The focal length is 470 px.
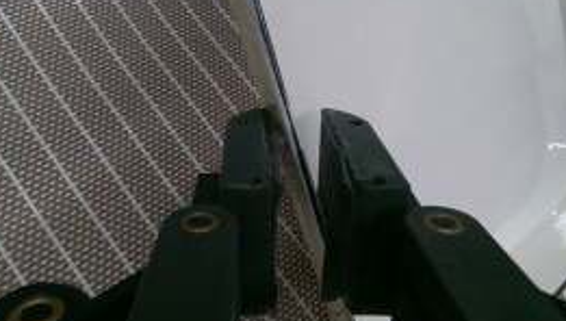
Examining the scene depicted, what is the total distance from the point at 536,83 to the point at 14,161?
0.184 metres

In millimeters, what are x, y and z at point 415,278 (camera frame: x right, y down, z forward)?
(18, 16, 67)

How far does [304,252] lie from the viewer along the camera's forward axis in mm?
168

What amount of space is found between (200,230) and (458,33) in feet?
0.431

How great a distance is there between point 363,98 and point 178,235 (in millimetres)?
86

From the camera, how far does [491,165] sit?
0.570ft

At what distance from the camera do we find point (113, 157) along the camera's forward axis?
0.500 ft

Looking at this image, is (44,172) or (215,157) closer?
(44,172)

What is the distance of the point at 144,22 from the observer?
17.6 centimetres

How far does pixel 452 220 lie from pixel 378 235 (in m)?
0.011

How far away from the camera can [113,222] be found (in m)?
0.145

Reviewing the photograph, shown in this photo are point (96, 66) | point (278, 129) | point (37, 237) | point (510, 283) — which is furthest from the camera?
point (96, 66)

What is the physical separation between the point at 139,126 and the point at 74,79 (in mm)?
28

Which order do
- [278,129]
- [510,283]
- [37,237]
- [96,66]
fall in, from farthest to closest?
[96,66]
[37,237]
[278,129]
[510,283]

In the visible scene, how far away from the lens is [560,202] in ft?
0.615

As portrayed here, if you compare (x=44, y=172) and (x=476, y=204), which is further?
(x=476, y=204)

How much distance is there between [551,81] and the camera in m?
0.182

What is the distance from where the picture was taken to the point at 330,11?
0.426ft

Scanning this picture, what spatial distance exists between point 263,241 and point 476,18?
5.12 inches

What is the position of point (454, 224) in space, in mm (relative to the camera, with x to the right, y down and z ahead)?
(25, 9, 71)

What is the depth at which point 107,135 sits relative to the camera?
0.506ft

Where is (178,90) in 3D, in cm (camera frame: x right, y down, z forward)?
(-3.9, -2.6, 17.2)

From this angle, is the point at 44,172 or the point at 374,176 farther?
the point at 44,172
